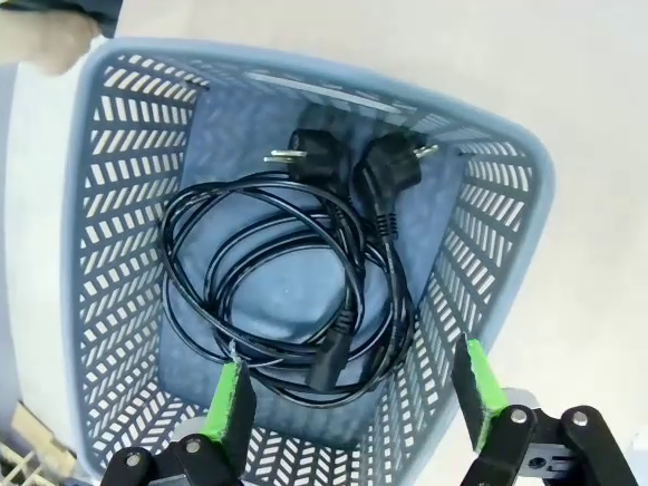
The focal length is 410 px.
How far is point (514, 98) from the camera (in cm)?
23.6
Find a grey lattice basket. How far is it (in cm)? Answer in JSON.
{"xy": [141, 89], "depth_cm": 20.8}
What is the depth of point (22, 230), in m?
1.511
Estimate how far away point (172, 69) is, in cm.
20.8
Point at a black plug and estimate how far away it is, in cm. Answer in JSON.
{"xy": [386, 169], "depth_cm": 23.6}
